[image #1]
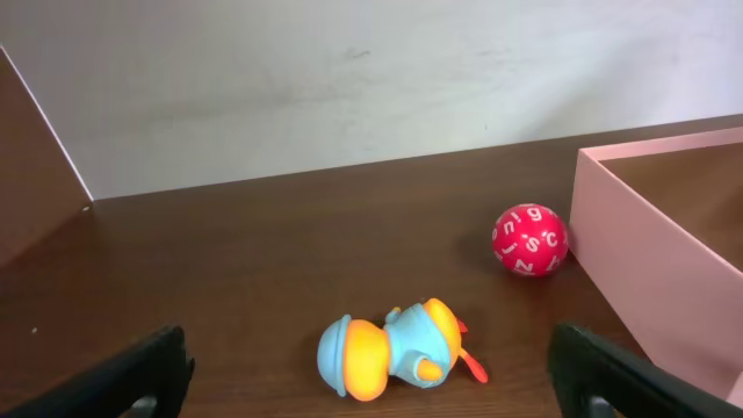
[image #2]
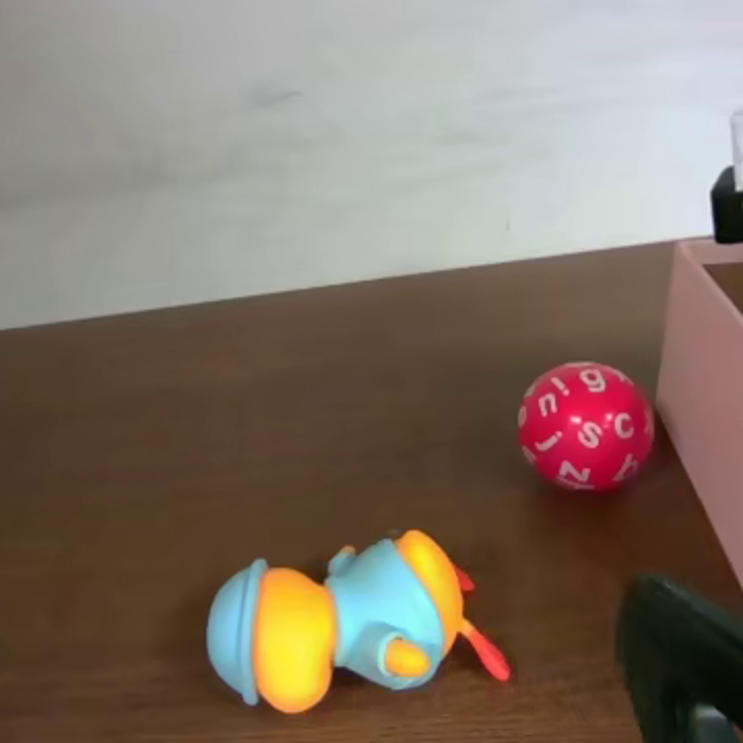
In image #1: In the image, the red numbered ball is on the right.
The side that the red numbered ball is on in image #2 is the right.
